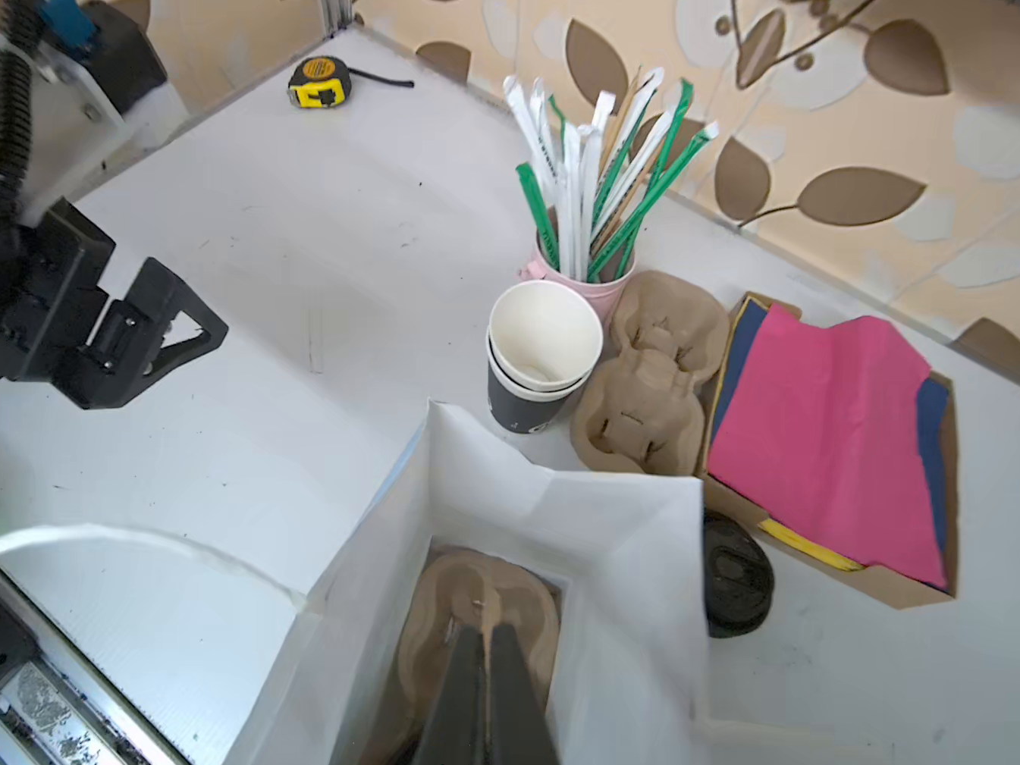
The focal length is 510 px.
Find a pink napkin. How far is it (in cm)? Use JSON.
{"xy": [816, 446], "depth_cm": 44.7}
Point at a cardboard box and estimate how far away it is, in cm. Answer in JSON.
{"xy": [882, 582], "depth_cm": 41.5}
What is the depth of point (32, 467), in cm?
44.3
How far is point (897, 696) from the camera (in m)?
0.403
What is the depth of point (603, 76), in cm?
64.1
